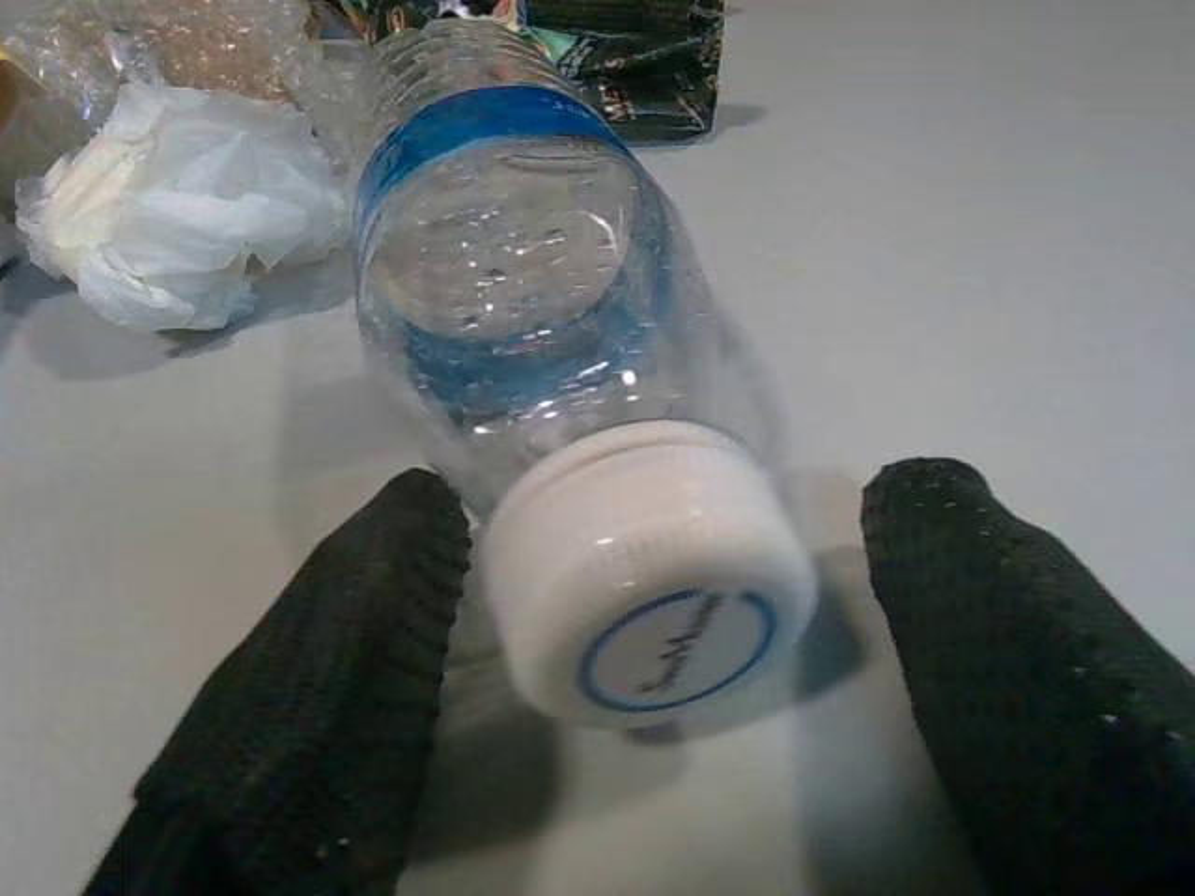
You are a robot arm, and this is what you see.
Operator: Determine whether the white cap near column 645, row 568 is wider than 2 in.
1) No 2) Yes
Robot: 1
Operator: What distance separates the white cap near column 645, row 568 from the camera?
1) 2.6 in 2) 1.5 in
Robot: 1
